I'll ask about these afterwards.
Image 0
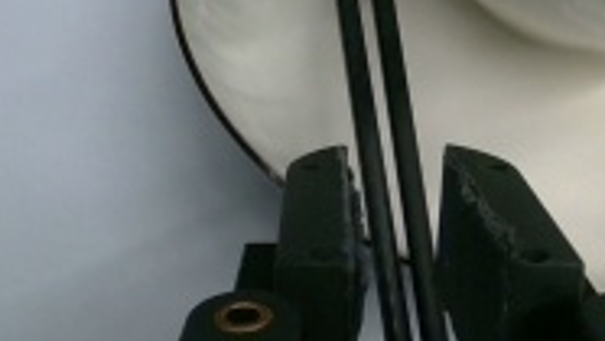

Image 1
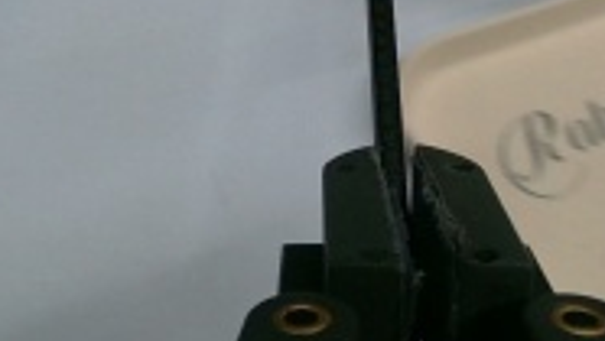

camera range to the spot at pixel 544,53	268mm.
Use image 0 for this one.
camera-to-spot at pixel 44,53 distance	197mm.
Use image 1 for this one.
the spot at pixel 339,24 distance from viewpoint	266mm.
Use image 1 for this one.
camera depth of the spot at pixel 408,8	276mm.
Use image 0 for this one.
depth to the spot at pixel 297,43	193mm.
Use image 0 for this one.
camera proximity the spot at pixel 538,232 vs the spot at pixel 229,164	The spot at pixel 538,232.
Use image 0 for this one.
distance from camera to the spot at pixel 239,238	170mm.
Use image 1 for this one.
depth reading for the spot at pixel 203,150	227mm.
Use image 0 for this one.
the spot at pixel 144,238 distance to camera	169mm.
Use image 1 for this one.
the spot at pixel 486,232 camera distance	83mm.
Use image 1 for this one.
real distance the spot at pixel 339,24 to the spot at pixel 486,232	194mm.
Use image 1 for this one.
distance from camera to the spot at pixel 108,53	246mm.
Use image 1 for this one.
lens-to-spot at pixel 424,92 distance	249mm.
